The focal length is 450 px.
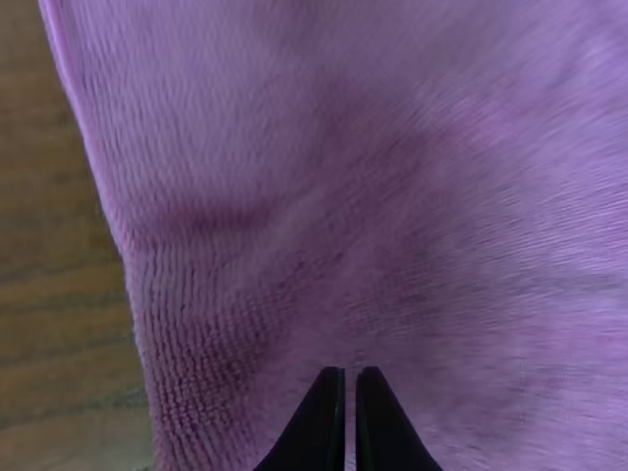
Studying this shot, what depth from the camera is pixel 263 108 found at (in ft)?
0.402

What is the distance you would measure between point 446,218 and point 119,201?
0.086 meters

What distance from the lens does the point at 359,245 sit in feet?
0.393

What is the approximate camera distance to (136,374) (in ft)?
0.373

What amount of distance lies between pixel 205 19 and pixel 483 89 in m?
0.081

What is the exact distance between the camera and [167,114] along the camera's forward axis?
120 millimetres

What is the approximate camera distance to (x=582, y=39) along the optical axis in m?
0.130

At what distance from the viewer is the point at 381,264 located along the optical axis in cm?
11.9

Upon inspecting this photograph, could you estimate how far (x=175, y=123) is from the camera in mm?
120

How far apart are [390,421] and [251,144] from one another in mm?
80

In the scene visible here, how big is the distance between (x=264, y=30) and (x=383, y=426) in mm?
107

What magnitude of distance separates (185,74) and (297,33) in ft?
0.109

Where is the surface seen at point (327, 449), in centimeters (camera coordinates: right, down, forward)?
(0.2, 3.0, 6.2)

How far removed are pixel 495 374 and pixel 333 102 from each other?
0.087m

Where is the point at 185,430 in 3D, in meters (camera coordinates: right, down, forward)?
(-0.031, 0.047, 0.111)

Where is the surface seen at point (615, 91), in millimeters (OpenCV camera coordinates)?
(93, -45, 130)

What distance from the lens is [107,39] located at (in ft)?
0.398

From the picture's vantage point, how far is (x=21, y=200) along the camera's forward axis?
0.118 meters
